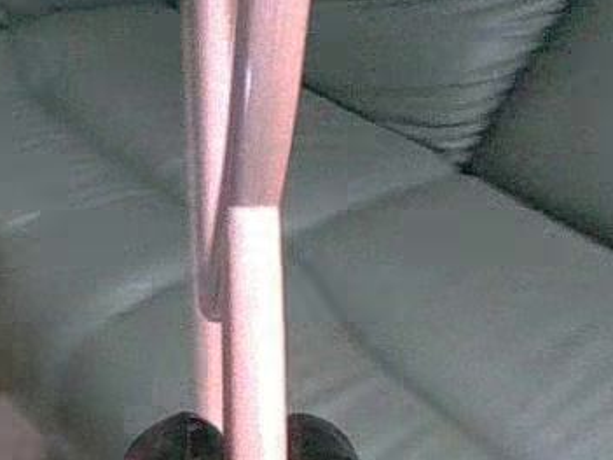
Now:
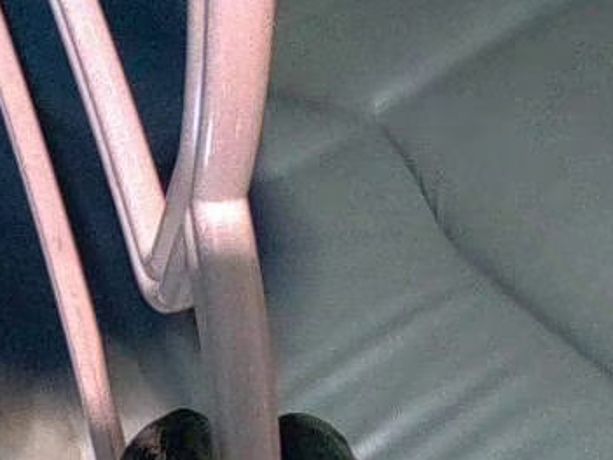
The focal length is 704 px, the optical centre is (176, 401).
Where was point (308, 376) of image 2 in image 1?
hidden
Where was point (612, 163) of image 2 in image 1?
[459, 301]
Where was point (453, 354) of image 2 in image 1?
[372, 416]
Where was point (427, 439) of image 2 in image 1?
out of view
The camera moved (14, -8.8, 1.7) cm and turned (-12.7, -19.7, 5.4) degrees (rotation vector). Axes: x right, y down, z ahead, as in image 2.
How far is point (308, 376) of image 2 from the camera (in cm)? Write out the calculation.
In image 1: hidden, so can't triangulate
Depth ≈ 41.4 cm
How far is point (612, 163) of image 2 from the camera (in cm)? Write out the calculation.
In image 1: (459, 301)
Lens distortion: small
Corrected for the turn = (459, 301) rotated by (12.7, 19.7, -5.4) degrees = (815, 35)
Parallax in x = 815 - 612 = 203 px
Pixels from centre = 815 - 176 = 639 px
Depth = (focal length × move right - pixels from centre × move ahead) / parallax = (704 × 14 - 639 × 1.7) / 203 = (9856 - 1086.3) / 203 = 8769.7 / 203 = 43.2 cm
